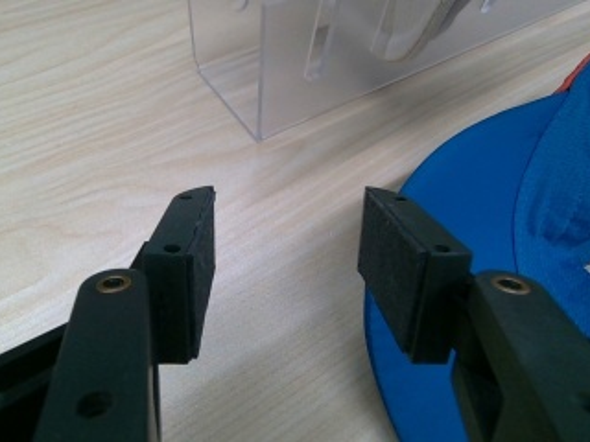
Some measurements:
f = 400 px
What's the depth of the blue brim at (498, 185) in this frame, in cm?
Roughly 15.7 centimetres.
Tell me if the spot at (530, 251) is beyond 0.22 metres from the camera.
No.
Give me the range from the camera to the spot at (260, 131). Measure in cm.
Roughly 18.9 centimetres.
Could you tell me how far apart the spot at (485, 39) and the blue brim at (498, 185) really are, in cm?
Roughly 14.6 centimetres.
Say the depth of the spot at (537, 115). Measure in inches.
Roughly 6.4 inches.
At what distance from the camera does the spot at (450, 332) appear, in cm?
Roughly 8.3 centimetres.
